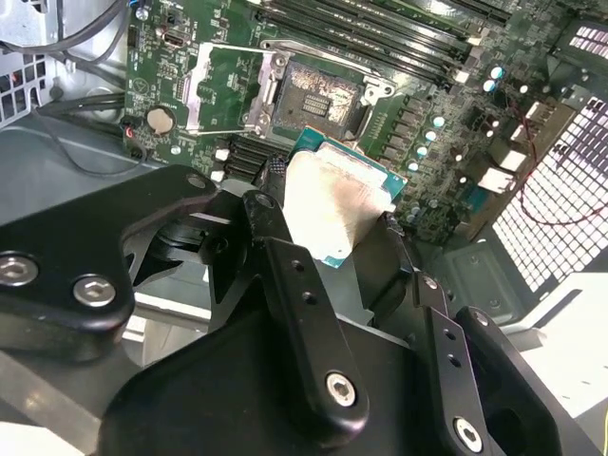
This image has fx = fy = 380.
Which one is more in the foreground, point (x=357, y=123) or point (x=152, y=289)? Point (x=152, y=289).
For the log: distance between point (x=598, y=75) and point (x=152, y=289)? ~299 millimeters.
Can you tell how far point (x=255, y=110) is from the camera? ~287 millimeters.
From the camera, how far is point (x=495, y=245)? ~292 millimeters.
